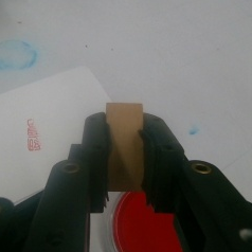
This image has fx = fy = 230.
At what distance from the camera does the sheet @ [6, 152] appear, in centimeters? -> 19 cm
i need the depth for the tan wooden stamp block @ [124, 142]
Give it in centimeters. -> 10 cm
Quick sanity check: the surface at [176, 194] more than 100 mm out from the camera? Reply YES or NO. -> NO
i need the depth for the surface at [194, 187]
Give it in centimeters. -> 7 cm
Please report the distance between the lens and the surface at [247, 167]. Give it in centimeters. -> 24 cm
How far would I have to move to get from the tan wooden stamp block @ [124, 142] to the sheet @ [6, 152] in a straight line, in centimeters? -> 14 cm
